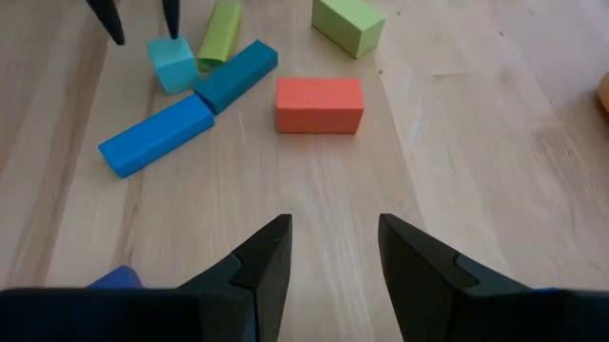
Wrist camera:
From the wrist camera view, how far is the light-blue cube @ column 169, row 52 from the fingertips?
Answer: 19.5 cm
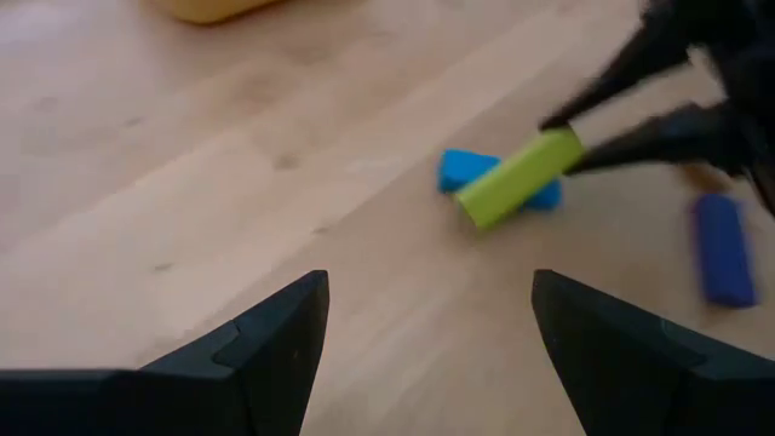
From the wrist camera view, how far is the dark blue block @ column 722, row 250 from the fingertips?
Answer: 24.7 cm
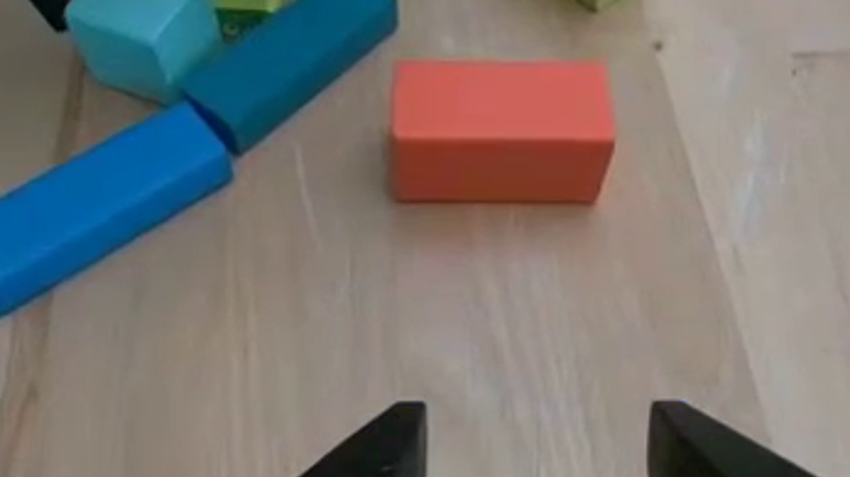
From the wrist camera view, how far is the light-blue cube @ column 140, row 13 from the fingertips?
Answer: 18.5 cm
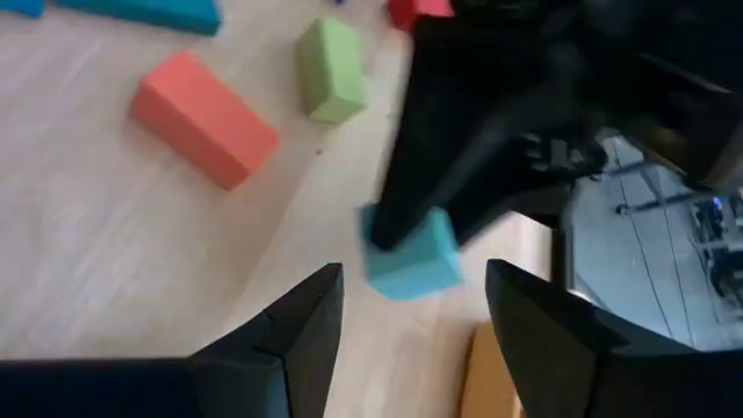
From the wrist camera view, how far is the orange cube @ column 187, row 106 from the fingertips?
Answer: 12.9 cm
